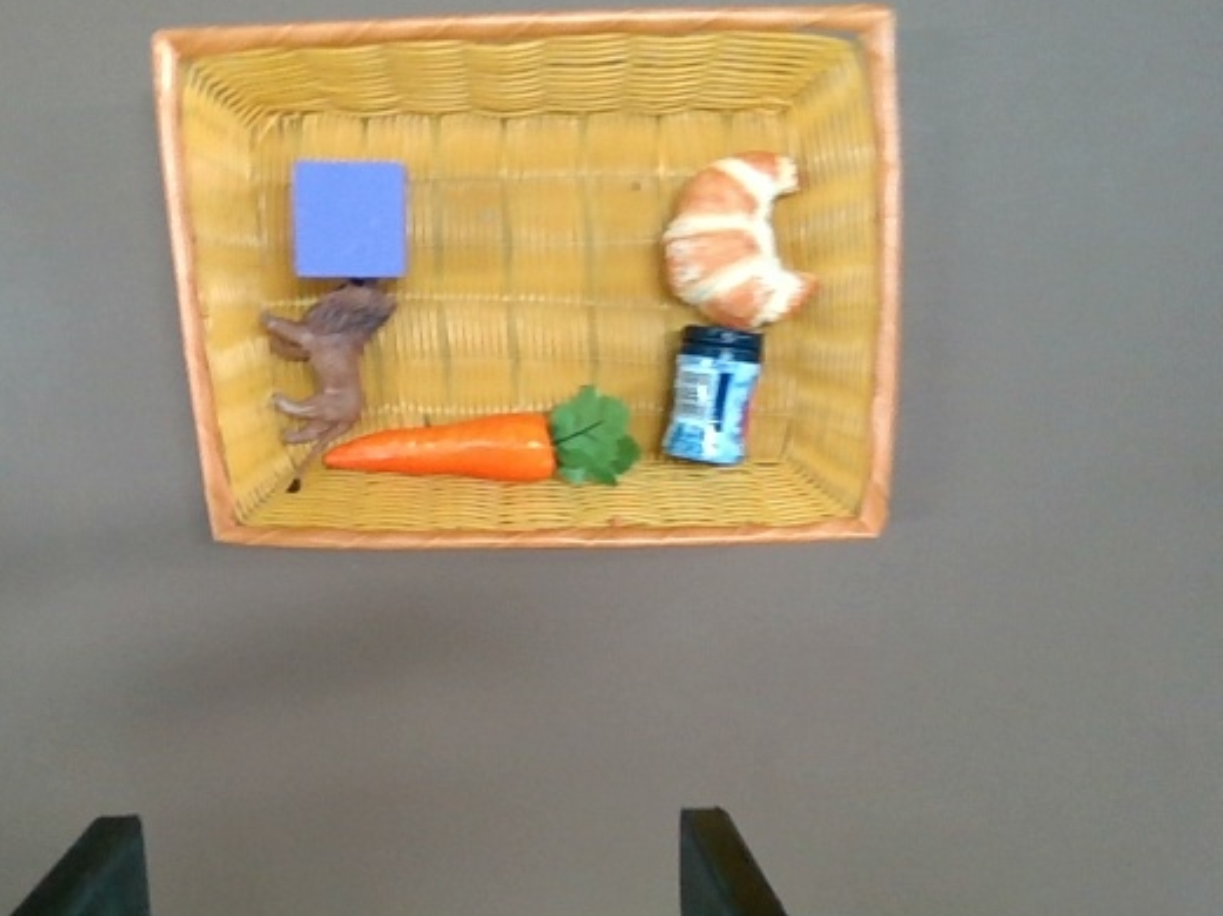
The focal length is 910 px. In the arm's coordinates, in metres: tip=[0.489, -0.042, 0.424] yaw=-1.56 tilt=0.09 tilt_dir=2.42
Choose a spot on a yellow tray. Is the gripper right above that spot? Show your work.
Yellow tray: pixel (519, 41)
Where the gripper would land: (492, 473)
Error right in the picture ≈ 0.017 m
Error up in the picture ≈ 0.237 m
Picture right, in the arm's axes = (cos(yaw), sin(yaw)) = (cos(-1.56), sin(-1.56)) = (0.011, -1.000)
Picture up, in the arm's axes = (-sin(yaw), cos(yaw)) = (1.000, 0.011)
Move = error right · picture right + error up · picture up = 0.017 · (0.011, -1.000) + 0.237 · (1.000, 0.011) = (0.237, -0.014) m
Target = tip + move = (0.489, -0.042) + (0.237, -0.014) = (0.726, -0.056) m
Distance to move = √(0.237² + (-0.014)²) = 0.237 m
Lined up (within 0.02 m)? 0.237 ≥ 0.02, so no
